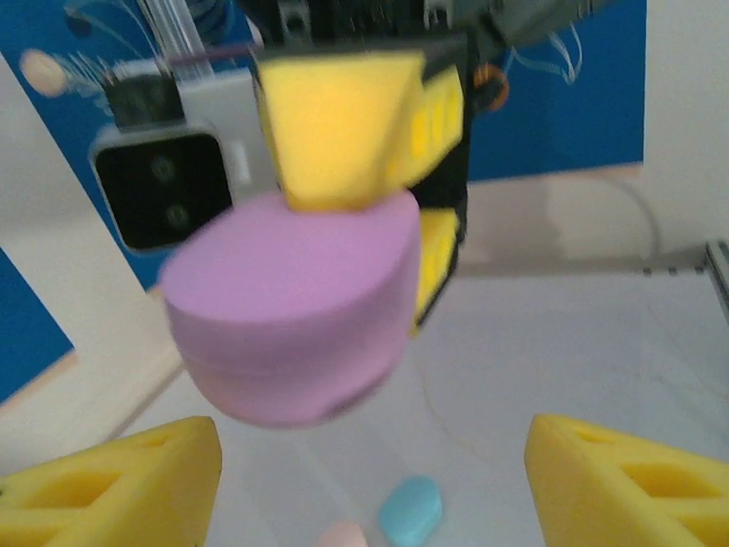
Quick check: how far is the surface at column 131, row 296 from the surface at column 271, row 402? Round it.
67cm
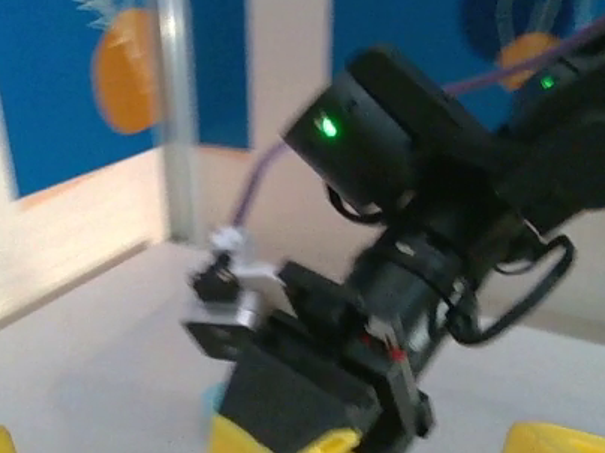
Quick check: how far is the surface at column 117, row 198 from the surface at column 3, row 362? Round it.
29cm
